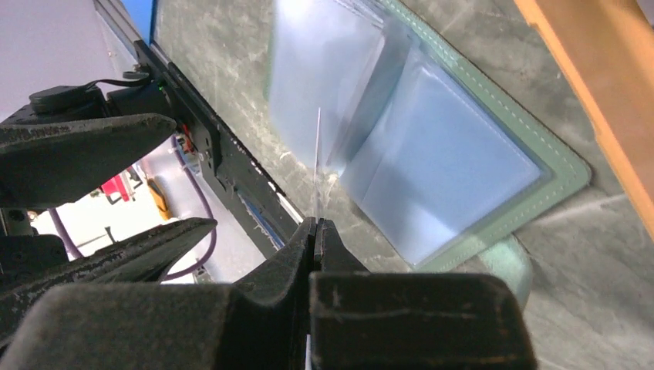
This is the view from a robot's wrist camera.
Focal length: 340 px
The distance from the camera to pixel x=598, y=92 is 64 mm.
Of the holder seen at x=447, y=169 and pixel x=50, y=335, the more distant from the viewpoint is the holder seen at x=447, y=169.
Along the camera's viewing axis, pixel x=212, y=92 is 315 mm out.
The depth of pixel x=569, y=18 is 68 mm.
